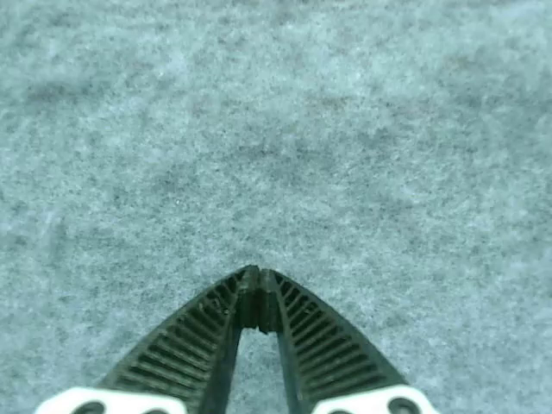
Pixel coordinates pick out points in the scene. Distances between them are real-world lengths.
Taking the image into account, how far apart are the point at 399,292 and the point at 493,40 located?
0.336 ft

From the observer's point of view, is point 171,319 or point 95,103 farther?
point 95,103

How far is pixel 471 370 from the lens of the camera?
0.133m

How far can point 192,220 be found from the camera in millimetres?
147

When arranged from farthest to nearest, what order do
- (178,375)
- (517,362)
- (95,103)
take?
(95,103), (517,362), (178,375)

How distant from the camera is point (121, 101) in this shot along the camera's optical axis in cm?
15.6

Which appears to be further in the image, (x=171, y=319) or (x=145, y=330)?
(x=145, y=330)

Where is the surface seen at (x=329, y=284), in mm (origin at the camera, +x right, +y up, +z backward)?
(16, -28, -141)

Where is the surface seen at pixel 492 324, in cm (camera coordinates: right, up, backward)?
(7.2, -4.0, -13.5)

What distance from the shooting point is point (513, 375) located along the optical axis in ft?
0.431

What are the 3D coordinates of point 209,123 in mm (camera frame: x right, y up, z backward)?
(-30, 32, -151)

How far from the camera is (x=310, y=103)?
0.491 feet

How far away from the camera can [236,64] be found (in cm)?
15.5

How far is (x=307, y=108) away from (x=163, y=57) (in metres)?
0.063

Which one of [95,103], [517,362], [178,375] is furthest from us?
[95,103]

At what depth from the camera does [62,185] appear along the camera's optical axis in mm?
153

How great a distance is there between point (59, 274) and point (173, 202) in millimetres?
51

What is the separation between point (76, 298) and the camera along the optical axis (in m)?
0.146

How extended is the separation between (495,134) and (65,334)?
0.574ft

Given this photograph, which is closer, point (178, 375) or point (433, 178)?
point (178, 375)

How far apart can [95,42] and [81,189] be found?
0.062 meters

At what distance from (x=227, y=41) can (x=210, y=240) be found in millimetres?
80

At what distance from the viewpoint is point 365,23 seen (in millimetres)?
154
